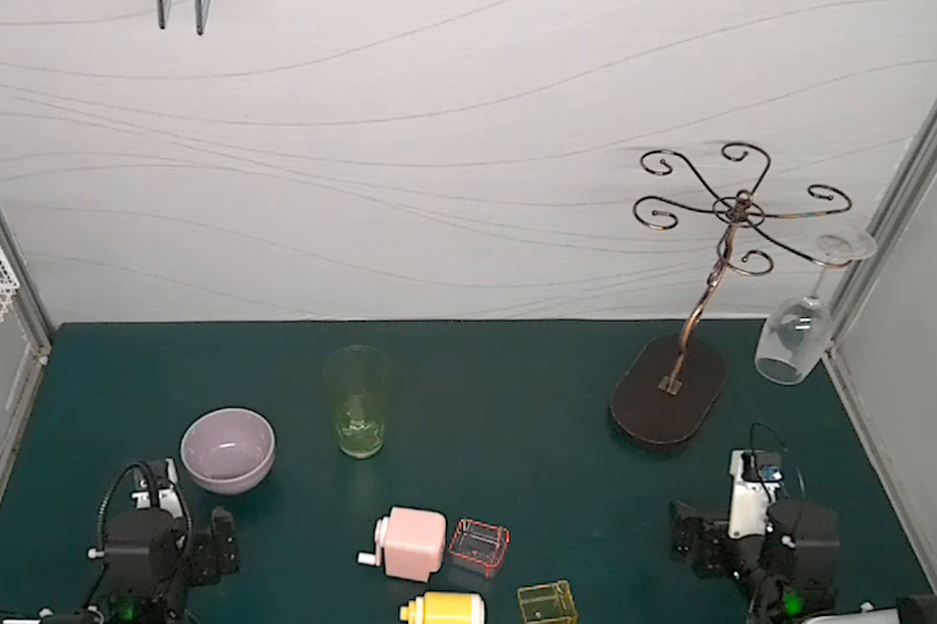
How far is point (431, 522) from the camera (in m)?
0.947
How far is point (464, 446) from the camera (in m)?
1.107
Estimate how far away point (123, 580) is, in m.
0.737
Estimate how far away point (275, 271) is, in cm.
123.9
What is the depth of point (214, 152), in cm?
107.5
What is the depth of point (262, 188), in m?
1.111
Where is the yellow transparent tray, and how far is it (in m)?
(554, 604), 0.966 m
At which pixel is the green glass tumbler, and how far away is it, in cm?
(359, 396), 100.2 cm
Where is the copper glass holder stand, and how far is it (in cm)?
(673, 385), 114.4 cm
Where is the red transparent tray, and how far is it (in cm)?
(482, 552), 99.5 cm
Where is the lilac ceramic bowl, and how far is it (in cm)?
(230, 449), 104.7 cm
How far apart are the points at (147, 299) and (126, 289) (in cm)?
3.3
